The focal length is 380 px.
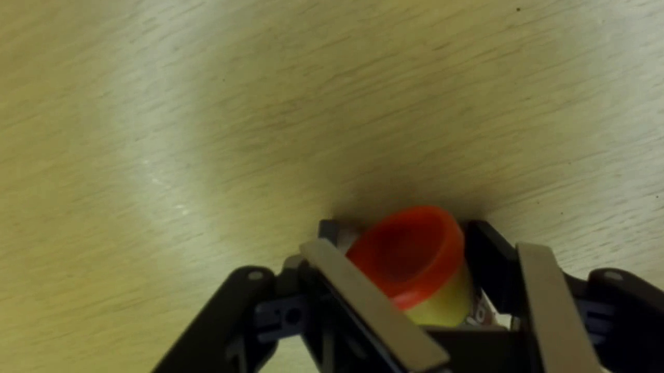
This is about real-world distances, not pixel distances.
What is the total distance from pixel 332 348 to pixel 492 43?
0.406 ft

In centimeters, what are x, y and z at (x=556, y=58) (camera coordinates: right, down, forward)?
(8.5, -5.0, 14.5)

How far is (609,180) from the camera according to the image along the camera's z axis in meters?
0.157

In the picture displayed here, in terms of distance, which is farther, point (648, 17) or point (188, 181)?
point (188, 181)

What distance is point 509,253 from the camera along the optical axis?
136 mm

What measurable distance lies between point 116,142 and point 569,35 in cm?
19.4

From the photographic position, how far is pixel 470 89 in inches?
5.96

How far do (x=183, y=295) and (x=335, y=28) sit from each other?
0.495 ft

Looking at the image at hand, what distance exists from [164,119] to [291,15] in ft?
0.238

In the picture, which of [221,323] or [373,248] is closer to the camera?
[221,323]

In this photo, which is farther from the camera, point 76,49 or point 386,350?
point 76,49

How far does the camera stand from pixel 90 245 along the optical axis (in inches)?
7.68

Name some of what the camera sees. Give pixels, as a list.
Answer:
- orange-ended container (414, 265)

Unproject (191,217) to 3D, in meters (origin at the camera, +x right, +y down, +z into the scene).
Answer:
(-0.069, 0.014, 0.184)

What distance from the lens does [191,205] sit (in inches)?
7.15

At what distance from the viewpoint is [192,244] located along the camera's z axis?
0.188 metres

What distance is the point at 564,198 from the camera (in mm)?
162

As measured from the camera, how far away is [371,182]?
16.8 centimetres
